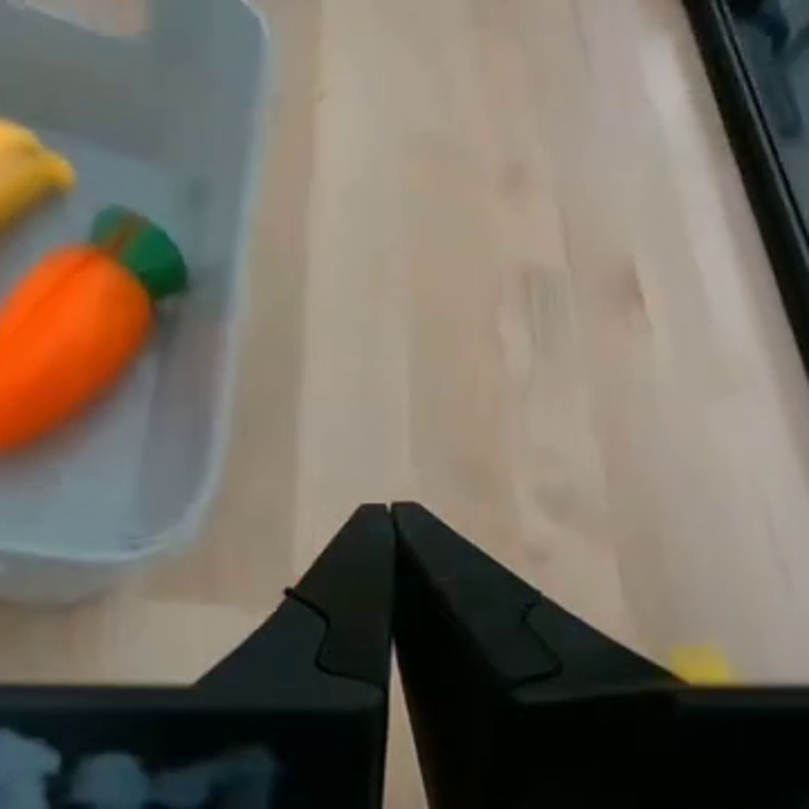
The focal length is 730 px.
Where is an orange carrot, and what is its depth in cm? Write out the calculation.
Location: (70, 326)
Opposite edges: (11, 296), (114, 380)
Size in the image = sqrt((114 - 11)^2 + (380 - 296)^2) = 133 px
Actual size ≈ 3.8 cm
Depth = focal length * actual size / size in the image = 730 * 3.8 / 133 = 20.9 cm
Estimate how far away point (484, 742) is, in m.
0.06
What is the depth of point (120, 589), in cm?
21.6
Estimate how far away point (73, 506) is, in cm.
21.8
